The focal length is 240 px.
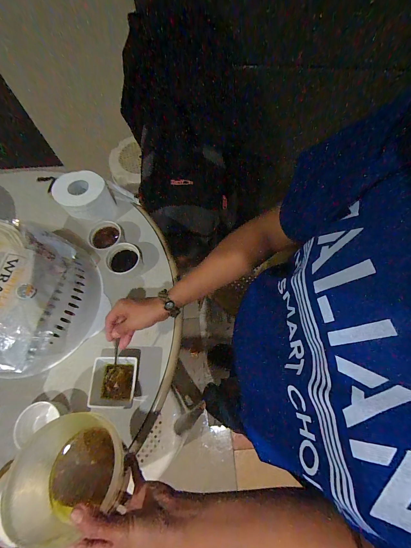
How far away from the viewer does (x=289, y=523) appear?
0.258 m

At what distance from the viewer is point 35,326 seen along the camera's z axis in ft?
1.247

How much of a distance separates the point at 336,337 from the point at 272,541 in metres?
0.239

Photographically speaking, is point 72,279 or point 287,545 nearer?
point 287,545

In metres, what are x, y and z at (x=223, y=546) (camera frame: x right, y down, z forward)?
(0.019, 0.285, 0.250)

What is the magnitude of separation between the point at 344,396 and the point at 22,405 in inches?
22.39

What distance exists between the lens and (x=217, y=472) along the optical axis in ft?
3.299

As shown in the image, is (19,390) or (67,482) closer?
(67,482)

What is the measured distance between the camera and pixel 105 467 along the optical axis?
35.1cm

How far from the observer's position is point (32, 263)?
405 millimetres

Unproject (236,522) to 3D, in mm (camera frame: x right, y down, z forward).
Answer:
(34, 272, 262)

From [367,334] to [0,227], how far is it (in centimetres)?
55.7

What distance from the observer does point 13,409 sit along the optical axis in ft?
1.524

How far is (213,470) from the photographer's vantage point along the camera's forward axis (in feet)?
3.307

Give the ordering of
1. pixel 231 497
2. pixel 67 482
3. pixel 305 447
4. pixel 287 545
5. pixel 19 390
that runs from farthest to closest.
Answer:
1. pixel 19 390
2. pixel 67 482
3. pixel 231 497
4. pixel 287 545
5. pixel 305 447

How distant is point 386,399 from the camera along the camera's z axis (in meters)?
0.151

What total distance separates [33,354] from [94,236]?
283mm

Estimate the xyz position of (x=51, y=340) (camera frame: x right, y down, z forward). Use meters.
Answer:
(-0.286, 0.124, 0.444)

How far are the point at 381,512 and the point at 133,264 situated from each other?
51.2cm

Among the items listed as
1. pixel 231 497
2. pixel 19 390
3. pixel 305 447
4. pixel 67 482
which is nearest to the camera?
pixel 305 447

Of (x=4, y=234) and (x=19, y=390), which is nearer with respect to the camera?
(x=4, y=234)

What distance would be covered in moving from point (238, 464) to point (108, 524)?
1003 mm

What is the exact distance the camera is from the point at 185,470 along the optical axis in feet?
3.244
